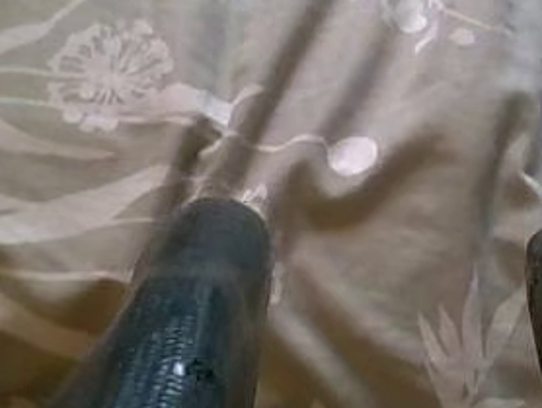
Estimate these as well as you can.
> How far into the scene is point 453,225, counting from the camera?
About 0.304 metres.
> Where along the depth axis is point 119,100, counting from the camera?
About 0.339 metres.
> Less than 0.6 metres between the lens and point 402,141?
Yes.
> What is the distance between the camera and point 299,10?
About 0.347 metres.
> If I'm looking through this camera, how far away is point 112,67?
About 0.347 metres.
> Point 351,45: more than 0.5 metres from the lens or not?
No.
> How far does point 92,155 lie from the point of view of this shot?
About 0.332 metres.
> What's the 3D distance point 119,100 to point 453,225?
About 0.149 metres.
